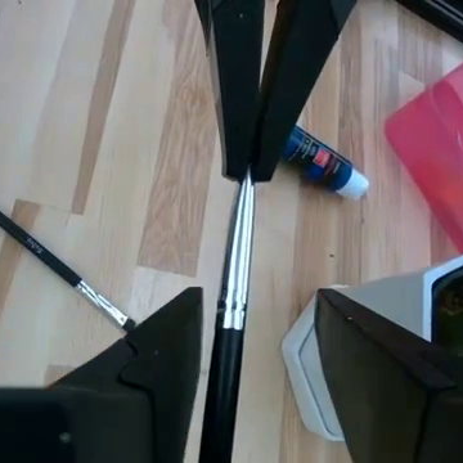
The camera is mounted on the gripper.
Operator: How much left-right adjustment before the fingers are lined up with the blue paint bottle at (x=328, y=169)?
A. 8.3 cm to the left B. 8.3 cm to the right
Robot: B
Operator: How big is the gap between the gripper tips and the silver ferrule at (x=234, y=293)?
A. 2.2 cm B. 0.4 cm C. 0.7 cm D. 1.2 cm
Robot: A
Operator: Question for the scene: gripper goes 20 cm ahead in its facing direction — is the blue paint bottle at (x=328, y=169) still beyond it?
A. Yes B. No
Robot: A
